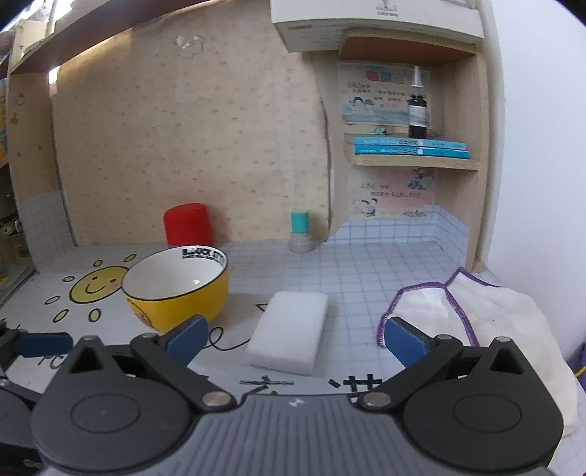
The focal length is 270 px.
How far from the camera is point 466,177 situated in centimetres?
29.9

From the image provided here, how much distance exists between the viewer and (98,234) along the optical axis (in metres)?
0.50

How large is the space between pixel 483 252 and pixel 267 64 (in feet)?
1.41

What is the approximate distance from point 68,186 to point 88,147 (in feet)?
0.40

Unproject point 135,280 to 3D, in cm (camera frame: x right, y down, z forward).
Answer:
(-17.4, 2.7, 25.9)

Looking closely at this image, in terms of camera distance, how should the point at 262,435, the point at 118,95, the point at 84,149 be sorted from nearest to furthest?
the point at 262,435
the point at 118,95
the point at 84,149

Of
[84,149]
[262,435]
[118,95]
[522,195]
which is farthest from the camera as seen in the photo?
[84,149]

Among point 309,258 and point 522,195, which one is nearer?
point 522,195

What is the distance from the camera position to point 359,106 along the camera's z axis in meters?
0.35

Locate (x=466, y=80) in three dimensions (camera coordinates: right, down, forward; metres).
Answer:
(0.217, -0.223, 0.243)

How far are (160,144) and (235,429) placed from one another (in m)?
0.48

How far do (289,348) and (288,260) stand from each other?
0.20 meters

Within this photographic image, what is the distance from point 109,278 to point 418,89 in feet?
1.72

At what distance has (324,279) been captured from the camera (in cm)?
34.7

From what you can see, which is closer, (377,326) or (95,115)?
(377,326)

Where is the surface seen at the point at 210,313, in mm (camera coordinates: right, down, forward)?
(-80, 54, 243)

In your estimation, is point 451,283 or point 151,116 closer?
point 451,283

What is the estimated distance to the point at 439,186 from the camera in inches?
14.98

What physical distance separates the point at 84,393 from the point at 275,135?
0.41m

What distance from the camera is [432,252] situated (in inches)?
15.42

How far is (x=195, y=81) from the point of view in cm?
35.4

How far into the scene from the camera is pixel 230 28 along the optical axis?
312 millimetres

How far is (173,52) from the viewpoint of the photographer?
0.33 metres
